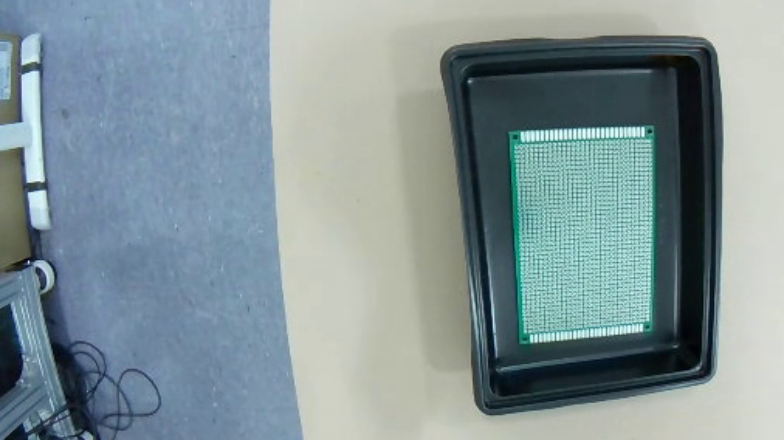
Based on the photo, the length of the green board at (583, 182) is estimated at five inches.
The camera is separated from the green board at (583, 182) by eleven inches.
